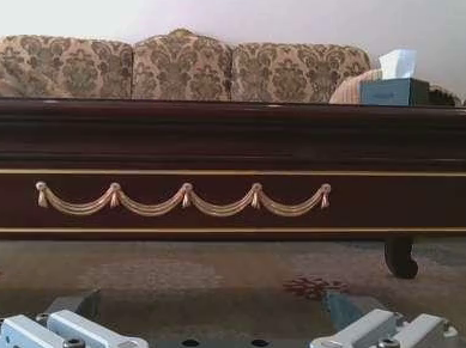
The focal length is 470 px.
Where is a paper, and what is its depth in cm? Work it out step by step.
Pixel: (397, 65)
Opposite edges: (380, 63), (415, 63)
Apparent size = 415 - 380 = 35 px
Physical size ≈ 8.1 cm
Depth = focal length * physical size / apparent size = 470 * 8.1 / 35 = 108.8 cm
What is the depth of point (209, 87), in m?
2.469
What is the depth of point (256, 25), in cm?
273.9
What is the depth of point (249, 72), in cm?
246.8
